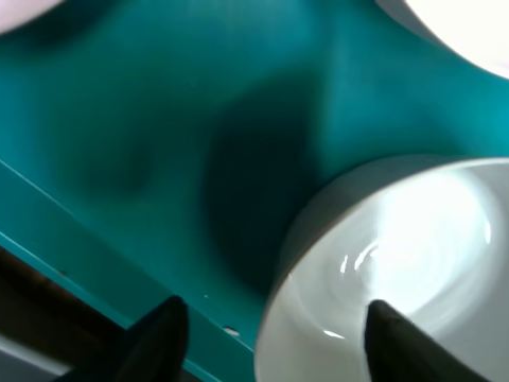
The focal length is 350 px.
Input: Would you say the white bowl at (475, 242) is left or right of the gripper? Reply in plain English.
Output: Going by the photo, right.
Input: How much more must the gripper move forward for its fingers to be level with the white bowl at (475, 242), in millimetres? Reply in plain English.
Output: Roughly 49 millimeters ahead of the tips.
